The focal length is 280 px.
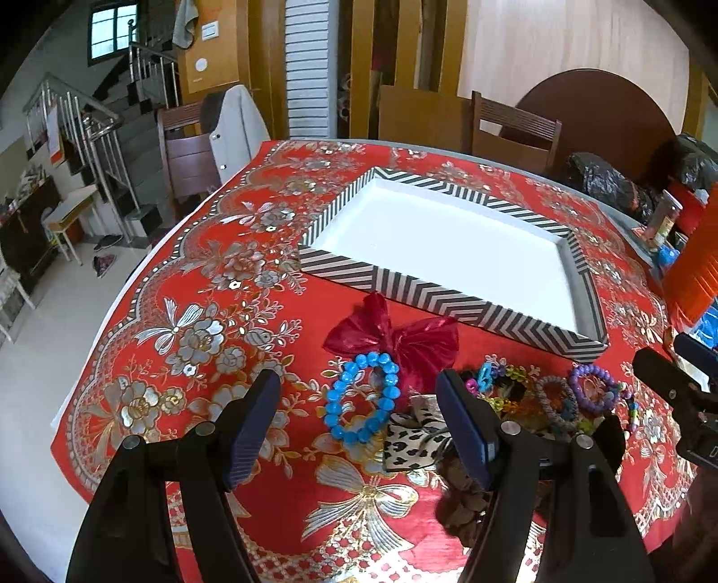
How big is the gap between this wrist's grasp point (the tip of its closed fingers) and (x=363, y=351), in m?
0.081

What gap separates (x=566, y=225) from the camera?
1.328 ft

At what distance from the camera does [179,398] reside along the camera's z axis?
0.599ft

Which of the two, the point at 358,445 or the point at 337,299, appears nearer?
the point at 358,445

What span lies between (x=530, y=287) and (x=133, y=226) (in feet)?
7.888

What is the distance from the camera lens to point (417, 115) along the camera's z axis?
86.8 centimetres

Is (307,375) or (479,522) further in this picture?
(307,375)

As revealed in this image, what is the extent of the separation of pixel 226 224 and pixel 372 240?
0.209 metres

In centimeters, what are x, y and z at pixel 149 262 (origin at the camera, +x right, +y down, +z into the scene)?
(-28.6, -5.4, 29.3)

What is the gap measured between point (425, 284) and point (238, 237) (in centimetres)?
24.1

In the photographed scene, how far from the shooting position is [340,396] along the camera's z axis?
0.194 m

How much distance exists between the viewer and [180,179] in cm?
85.2

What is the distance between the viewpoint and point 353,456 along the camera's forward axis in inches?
6.57

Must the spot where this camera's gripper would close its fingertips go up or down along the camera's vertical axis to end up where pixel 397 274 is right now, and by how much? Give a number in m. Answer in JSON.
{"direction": "up", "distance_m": 0.057}

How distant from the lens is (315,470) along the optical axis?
158mm

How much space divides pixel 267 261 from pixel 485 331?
0.239 meters

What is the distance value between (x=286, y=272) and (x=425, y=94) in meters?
0.966

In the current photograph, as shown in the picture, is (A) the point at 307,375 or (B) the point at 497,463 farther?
(A) the point at 307,375

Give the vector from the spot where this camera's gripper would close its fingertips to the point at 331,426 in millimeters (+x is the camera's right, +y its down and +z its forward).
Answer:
(-19, 51, 45)

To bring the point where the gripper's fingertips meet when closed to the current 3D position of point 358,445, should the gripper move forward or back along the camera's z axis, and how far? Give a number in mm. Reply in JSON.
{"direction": "forward", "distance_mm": 42}

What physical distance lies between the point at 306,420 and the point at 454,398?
130mm

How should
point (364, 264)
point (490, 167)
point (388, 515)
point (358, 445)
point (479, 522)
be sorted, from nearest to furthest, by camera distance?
point (479, 522)
point (388, 515)
point (358, 445)
point (364, 264)
point (490, 167)

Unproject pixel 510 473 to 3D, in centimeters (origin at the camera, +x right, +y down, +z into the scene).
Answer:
(3.8, 4.3, 5.2)

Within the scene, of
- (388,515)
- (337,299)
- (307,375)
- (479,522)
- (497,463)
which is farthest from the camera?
(337,299)

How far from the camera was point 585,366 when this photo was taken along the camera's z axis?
20.4cm

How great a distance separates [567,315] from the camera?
0.254 meters

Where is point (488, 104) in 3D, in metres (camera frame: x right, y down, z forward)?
(0.457, -0.704, 0.719)
